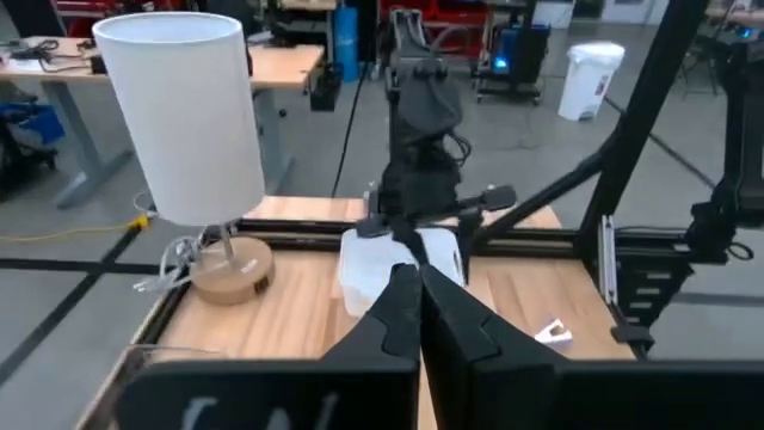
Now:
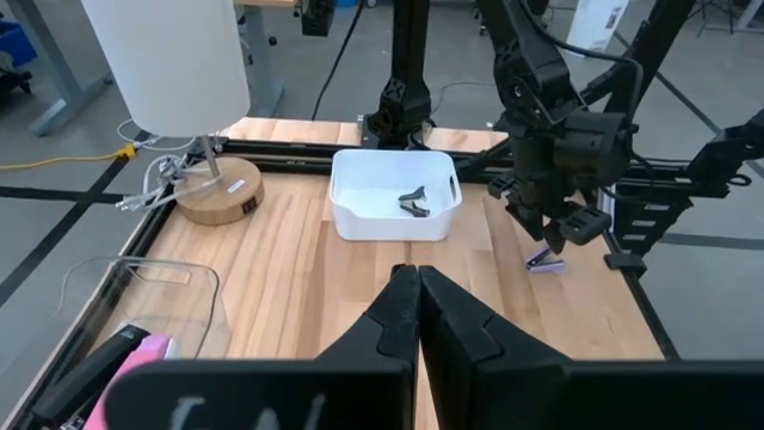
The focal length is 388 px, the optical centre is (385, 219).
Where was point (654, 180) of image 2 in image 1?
[653, 249]
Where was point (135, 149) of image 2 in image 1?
[148, 219]
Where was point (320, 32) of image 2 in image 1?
[328, 108]
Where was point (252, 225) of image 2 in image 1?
[264, 304]
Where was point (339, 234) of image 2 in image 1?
[348, 312]
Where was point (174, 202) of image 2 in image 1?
[189, 283]
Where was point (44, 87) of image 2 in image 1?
[68, 162]
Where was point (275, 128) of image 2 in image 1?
[286, 206]
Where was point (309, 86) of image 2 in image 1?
[317, 155]
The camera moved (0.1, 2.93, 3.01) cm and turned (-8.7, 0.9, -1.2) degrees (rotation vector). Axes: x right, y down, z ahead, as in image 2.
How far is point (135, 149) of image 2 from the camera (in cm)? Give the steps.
Match in image 1: (148, 219)
Lens distortion: small
Without the rotation = (148, 219) rotated by (8.7, -0.9, 1.2) degrees = (137, 154)
Disparity in y = 154 − 149 = 5 px, too small to triangulate
Depth by eye ≈ 212.8 cm
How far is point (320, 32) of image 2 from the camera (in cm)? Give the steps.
Match in image 1: (328, 108)
Lens distortion: small
Without the rotation = (328, 108) rotated by (8.7, -0.9, 1.2) degrees = (321, 39)
Disparity in y = 39 − 32 = 7 px, too small to triangulate
Depth by eye ≈ 194.2 cm
